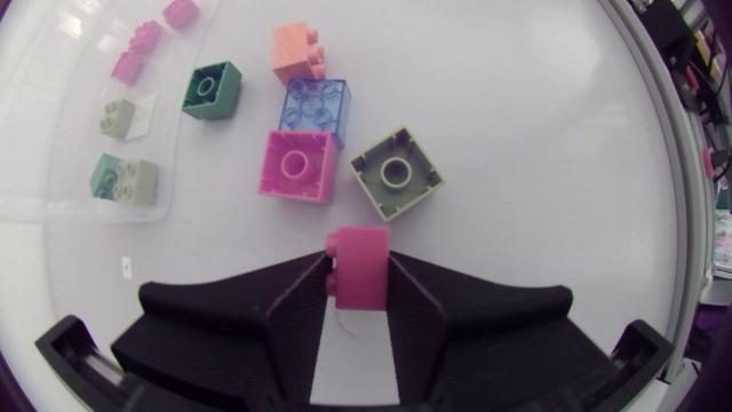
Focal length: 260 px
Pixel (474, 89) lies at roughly 20.7 cm from the camera.
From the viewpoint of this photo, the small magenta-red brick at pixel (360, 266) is 9.6 cm away.
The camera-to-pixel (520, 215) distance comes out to 18.9 cm.
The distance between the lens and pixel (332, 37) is 22.9 cm.
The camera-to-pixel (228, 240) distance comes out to 21.2 cm.
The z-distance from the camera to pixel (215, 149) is 22.6 cm.
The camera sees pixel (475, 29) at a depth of 21.5 cm.
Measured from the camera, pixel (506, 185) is 19.4 cm away.
